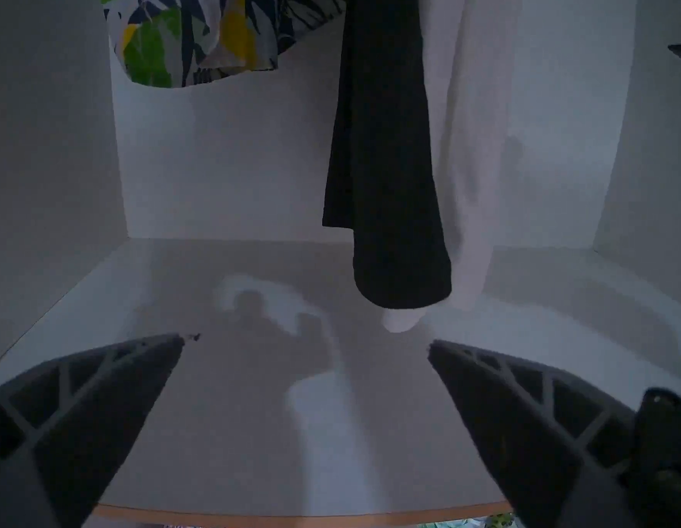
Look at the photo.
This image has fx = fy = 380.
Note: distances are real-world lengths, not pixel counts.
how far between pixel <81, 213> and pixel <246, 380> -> In the real scene, pixel <81, 213> and pixel <246, 380> are separated by 0.405 m, point to point.
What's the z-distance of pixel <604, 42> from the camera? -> Seen from the camera, pixel <604, 42> lies at a depth of 0.645 m.
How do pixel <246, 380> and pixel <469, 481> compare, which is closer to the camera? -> Of pixel <246, 380> and pixel <469, 481>, the shallower in depth is pixel <469, 481>.
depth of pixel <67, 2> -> In this image, the depth of pixel <67, 2> is roughly 0.430 m.
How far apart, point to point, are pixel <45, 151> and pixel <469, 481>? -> The 3D distance between pixel <45, 151> and pixel <469, 481> comes to 0.627 m.
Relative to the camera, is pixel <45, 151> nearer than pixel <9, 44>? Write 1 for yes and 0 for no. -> 0
